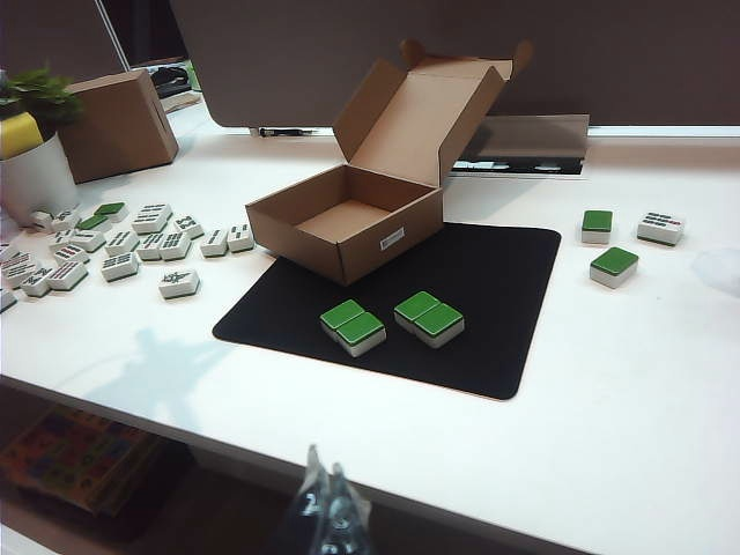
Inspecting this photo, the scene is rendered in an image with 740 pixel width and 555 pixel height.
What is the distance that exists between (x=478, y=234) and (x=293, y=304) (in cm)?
26.5

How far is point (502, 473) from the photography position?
0.429 metres

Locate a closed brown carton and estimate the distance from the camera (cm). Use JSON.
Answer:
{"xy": [116, 121], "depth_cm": 104.8}

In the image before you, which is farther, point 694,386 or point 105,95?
point 105,95

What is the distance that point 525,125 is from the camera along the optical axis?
87.1 centimetres

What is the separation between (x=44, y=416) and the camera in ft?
4.497

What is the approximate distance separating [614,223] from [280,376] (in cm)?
46.1

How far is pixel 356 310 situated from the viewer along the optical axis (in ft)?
1.923

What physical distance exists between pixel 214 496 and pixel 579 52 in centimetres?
124.7

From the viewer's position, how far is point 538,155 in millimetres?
868

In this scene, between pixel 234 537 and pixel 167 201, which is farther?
pixel 234 537

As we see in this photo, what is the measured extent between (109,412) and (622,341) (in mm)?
538

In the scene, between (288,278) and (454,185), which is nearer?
(288,278)

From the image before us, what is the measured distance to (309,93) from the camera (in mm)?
1034

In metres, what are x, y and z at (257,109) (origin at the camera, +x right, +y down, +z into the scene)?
(-0.251, -0.351, 1.110)

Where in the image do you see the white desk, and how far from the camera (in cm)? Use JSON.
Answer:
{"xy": [648, 382], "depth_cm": 47.7}

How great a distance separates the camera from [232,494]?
131.0 cm

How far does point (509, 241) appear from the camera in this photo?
0.683 meters

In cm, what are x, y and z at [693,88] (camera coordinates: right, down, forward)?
(47.0, -27.8, 78.3)

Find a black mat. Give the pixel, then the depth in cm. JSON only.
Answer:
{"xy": [486, 301], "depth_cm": 59.7}
